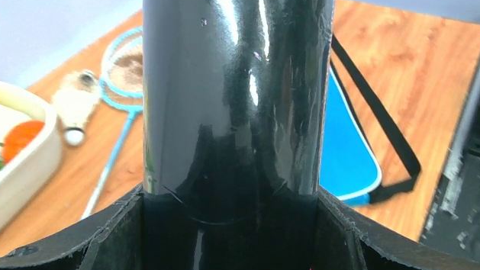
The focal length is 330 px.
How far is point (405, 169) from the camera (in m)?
0.433
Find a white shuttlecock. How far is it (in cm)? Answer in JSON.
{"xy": [75, 98], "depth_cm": 52.2}
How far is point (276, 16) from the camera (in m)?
0.093
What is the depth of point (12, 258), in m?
0.066
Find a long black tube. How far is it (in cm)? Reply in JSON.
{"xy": [240, 17], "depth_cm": 9.2}
